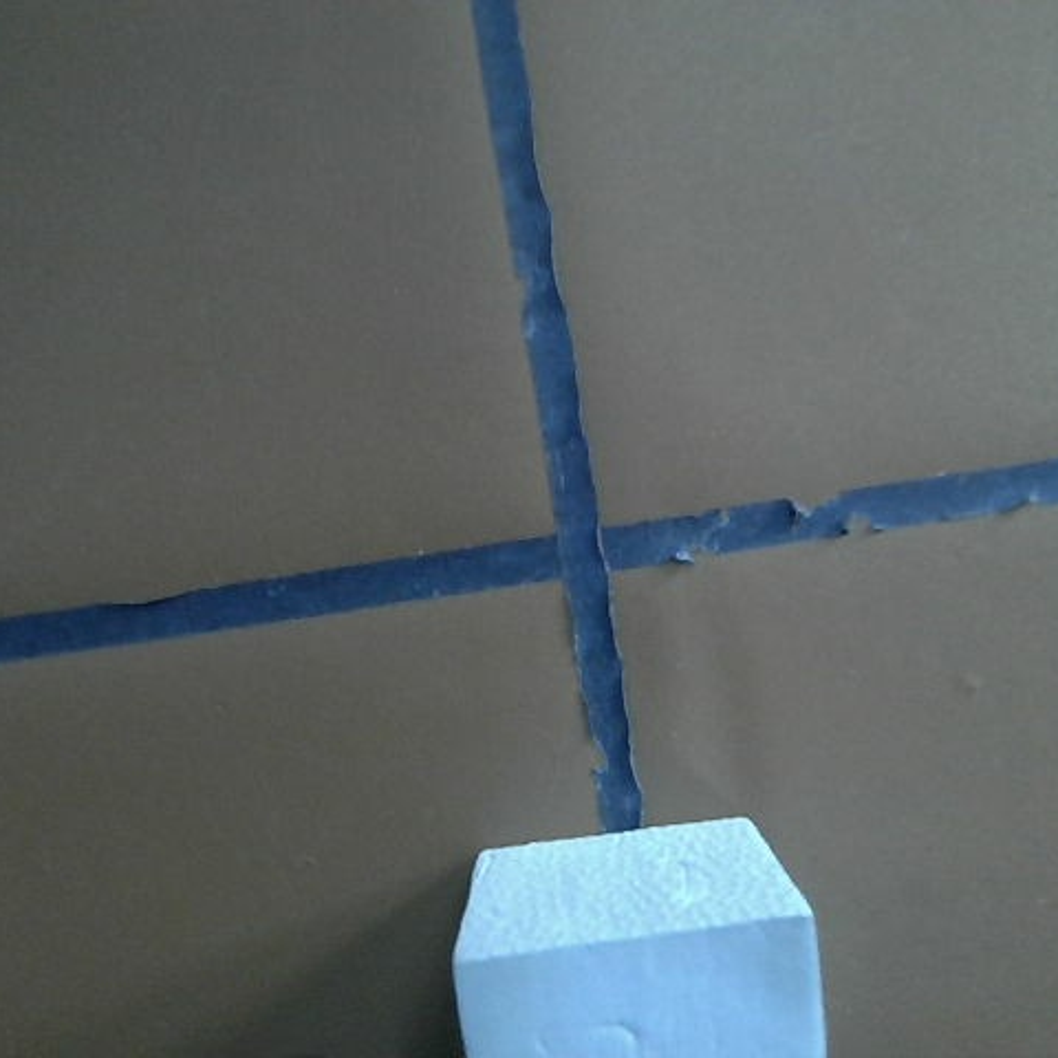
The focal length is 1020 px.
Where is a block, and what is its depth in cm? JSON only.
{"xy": [657, 942], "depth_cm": 16.2}
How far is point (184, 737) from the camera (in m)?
0.22
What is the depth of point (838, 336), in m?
0.23
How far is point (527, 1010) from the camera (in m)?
0.16
